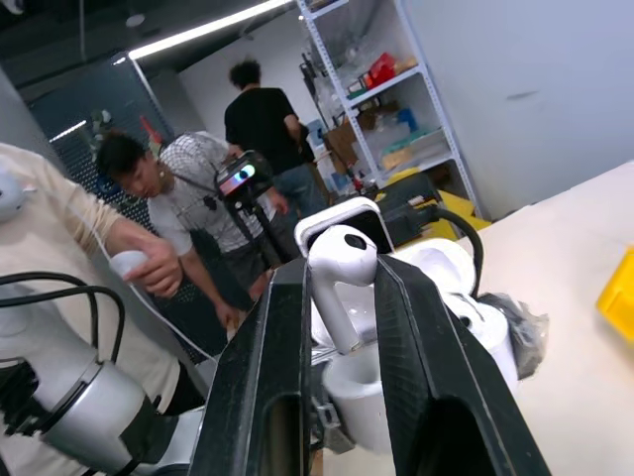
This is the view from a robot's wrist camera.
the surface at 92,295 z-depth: 33.5 cm
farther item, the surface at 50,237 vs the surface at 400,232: the surface at 50,237
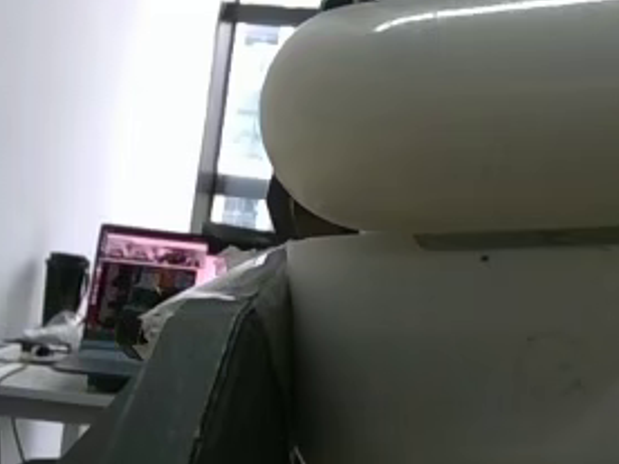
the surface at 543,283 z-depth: 8.4 cm
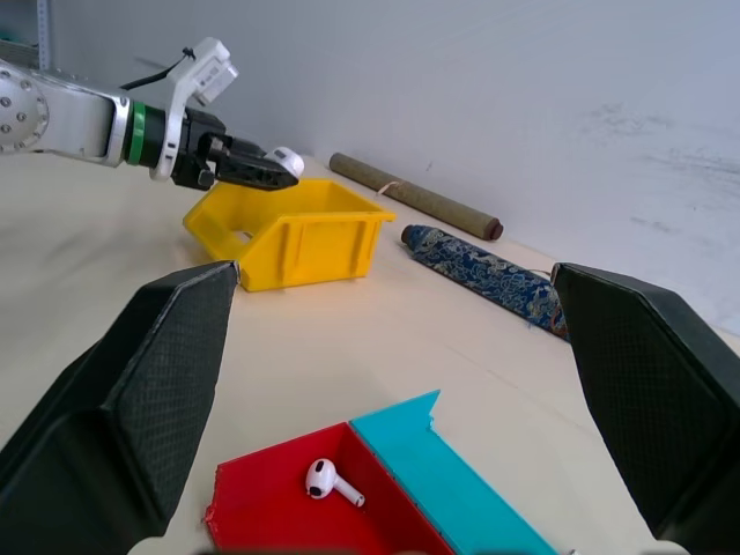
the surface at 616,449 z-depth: 7.6 cm
